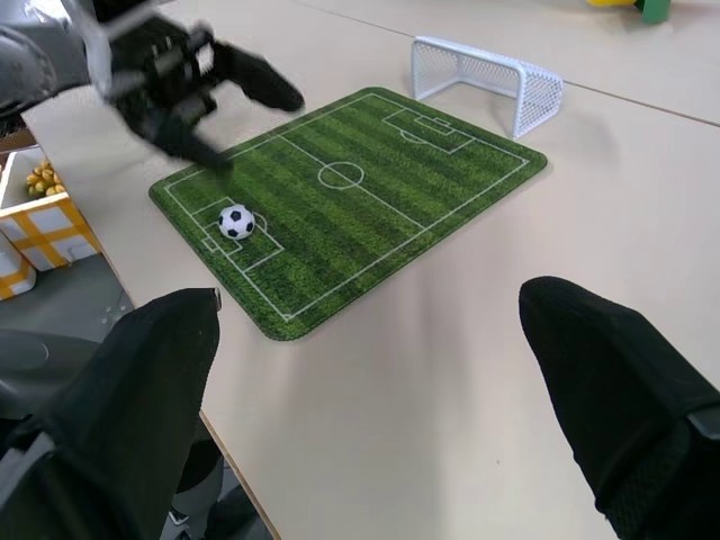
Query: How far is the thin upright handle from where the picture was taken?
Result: I don't see the thin upright handle anywhere in the frame.
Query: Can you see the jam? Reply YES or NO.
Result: NO
